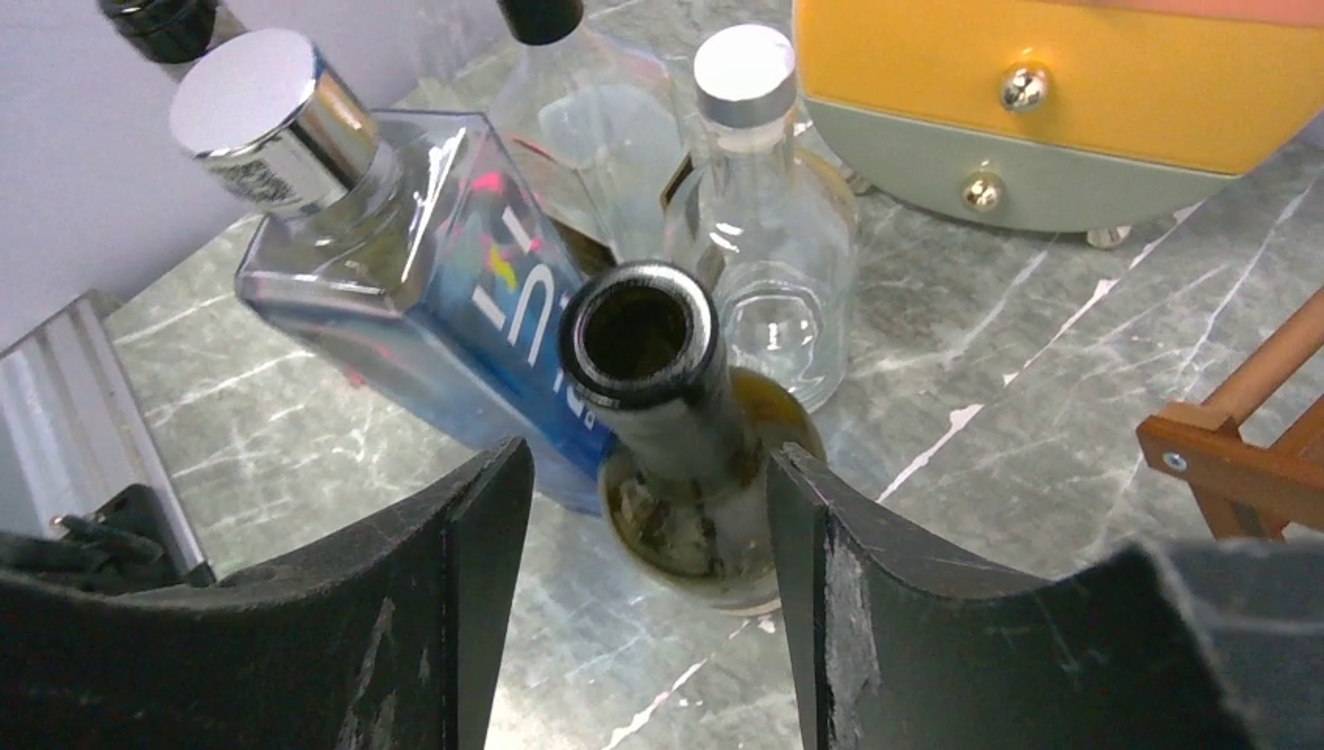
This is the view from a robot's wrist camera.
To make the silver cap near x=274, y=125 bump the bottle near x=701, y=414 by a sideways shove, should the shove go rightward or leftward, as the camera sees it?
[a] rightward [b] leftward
[a]
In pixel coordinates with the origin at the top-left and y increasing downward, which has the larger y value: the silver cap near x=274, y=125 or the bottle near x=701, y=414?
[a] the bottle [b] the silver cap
[a]
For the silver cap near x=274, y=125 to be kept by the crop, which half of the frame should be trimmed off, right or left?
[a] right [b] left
[a]
